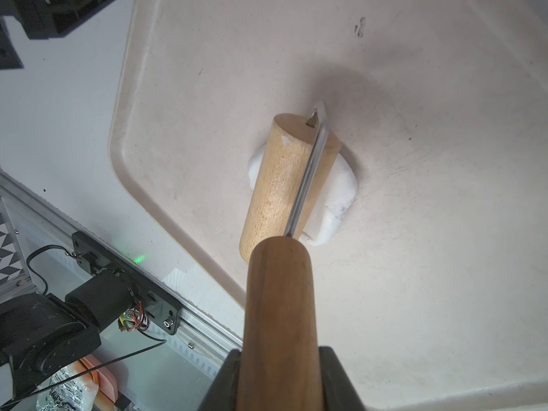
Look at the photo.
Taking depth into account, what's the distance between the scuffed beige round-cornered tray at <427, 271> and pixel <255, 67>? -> 183 millimetres.
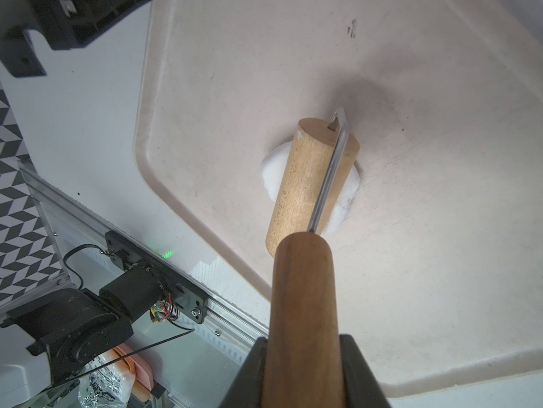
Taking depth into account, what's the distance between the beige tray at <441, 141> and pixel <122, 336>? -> 408 millimetres.
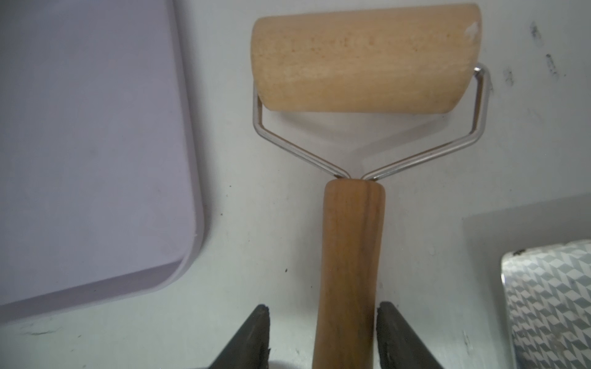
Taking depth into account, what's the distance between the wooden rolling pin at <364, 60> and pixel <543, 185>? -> 112 millimetres.
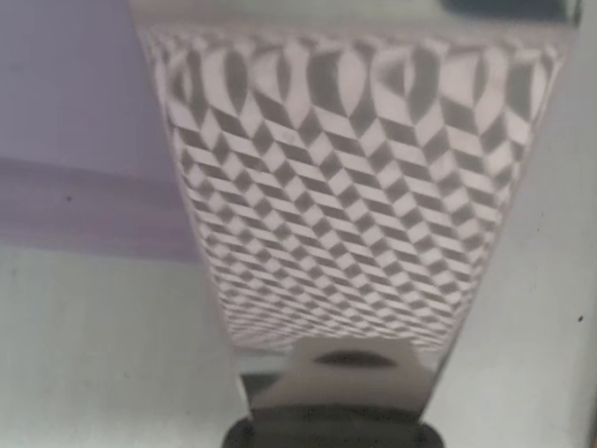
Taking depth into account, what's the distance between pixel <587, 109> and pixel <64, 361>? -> 139 millimetres.
